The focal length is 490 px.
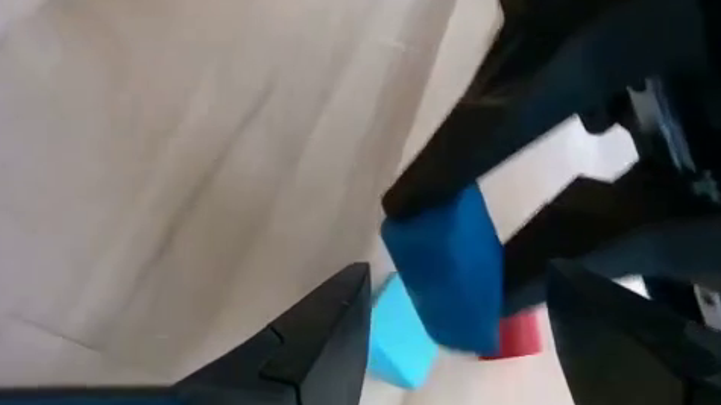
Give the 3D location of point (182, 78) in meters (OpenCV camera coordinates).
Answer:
(-0.062, -0.044, 0.178)

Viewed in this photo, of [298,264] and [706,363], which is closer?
[706,363]

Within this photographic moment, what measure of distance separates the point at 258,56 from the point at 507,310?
0.14m

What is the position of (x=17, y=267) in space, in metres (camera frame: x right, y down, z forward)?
(-0.088, 0.017, 0.134)

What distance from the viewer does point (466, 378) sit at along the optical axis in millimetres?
233

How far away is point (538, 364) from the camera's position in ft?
0.90

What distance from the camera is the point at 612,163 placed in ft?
1.41

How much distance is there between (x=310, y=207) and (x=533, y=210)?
0.579ft

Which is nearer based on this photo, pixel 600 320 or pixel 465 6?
pixel 600 320

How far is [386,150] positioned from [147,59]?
10.8 centimetres

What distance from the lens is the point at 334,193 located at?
209 millimetres

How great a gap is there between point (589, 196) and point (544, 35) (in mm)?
58

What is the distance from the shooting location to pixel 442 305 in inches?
4.60

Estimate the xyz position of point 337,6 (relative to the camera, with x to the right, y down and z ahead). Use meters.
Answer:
(-0.011, -0.096, 0.241)

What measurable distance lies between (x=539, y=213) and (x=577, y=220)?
15mm

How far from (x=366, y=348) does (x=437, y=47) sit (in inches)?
8.97

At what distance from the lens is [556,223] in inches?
5.80

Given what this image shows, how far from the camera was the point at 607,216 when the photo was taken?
5.50 inches

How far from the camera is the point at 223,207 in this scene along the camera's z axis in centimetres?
17.6

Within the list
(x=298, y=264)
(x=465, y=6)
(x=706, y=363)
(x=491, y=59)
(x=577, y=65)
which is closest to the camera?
(x=706, y=363)

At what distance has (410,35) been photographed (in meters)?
0.27

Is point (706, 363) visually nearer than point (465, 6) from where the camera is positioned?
Yes

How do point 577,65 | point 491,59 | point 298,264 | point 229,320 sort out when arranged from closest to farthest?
point 577,65 → point 491,59 → point 229,320 → point 298,264
